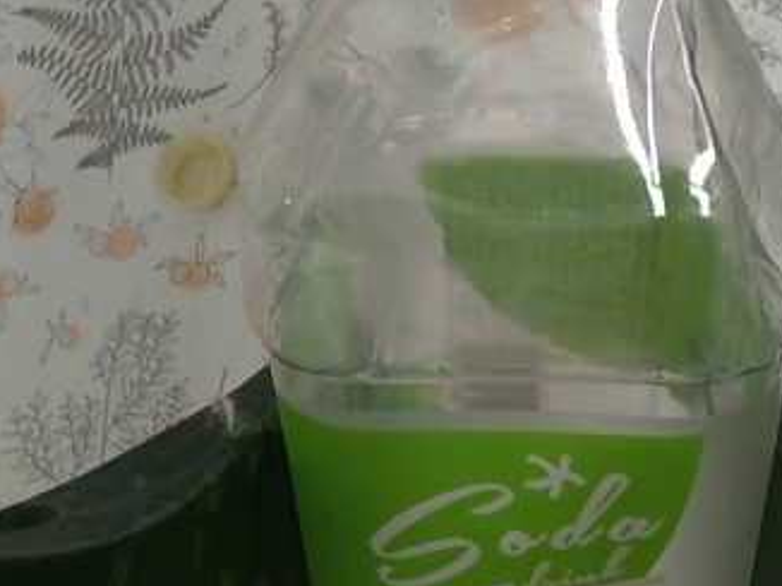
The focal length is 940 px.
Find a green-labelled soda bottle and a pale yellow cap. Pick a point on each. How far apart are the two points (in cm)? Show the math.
Green-labelled soda bottle: at (526, 371), depth ~ 8.2 cm
Pale yellow cap: at (195, 169), depth ~ 38.9 cm
Offset in the image plane ~ 14.0 cm
Depth offset = 38.9 - 8.2 = 30.7 cm
Straight-line distance = sqrt(offset in the image plane**2 + depth offset**2) = sqrt(14.0**2 + 30.7**2) = 33.7 cm
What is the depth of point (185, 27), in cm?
40.7
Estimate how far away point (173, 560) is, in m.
0.071
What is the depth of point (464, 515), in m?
0.088
